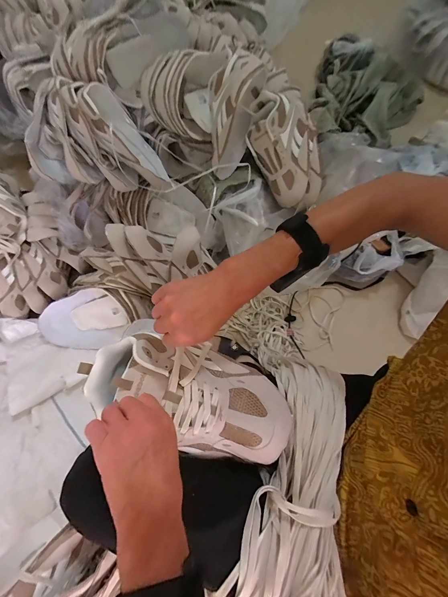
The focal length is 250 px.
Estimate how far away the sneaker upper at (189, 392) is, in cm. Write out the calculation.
Opposite edges: (96, 355), (289, 438)
Physical span ~ 27.5 cm
Span in the image = sqrt((289 - 96)**2 + (438 - 355)**2) = 210 px
Distance = focal length * physical span / span in the image = 250 * 27.5 / 210 = 32.7 cm
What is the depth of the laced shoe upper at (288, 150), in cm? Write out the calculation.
Opposite edges: (260, 93), (312, 204)
Physical span ~ 34.3 cm
Span in the image = sqrt((312 - 260)**2 + (204 - 93)**2) = 123 px
Distance = focal length * physical span / span in the image = 250 * 34.3 / 123 = 69.7 cm
